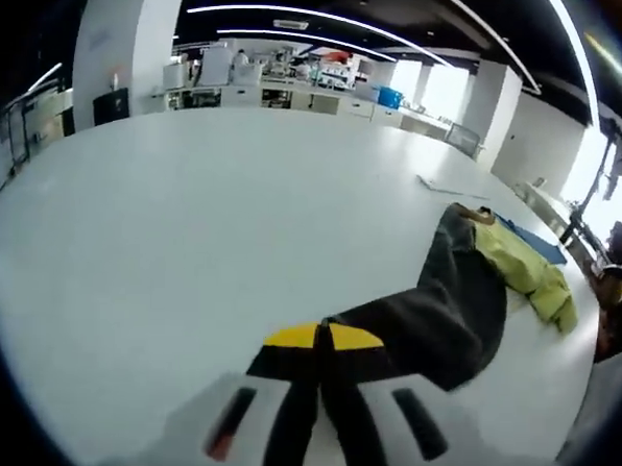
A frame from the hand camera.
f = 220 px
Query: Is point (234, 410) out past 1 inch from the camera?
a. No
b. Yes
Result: b
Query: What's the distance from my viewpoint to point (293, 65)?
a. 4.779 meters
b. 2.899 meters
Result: a
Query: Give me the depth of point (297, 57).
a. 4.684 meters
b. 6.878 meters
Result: a
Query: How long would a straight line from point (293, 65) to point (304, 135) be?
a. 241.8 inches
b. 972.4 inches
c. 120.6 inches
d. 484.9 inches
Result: a
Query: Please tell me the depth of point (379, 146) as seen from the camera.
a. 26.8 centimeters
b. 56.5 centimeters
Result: b
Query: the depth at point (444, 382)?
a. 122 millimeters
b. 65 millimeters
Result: a
